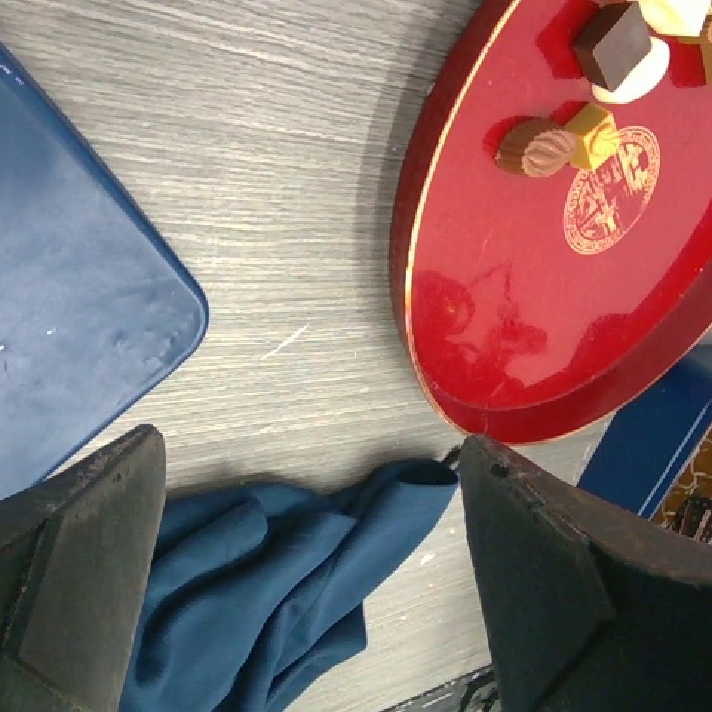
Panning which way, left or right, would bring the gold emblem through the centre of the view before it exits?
right
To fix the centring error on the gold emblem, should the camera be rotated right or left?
right
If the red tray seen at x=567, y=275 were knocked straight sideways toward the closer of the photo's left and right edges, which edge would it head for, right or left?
right
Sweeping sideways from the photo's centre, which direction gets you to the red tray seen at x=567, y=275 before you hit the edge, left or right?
right
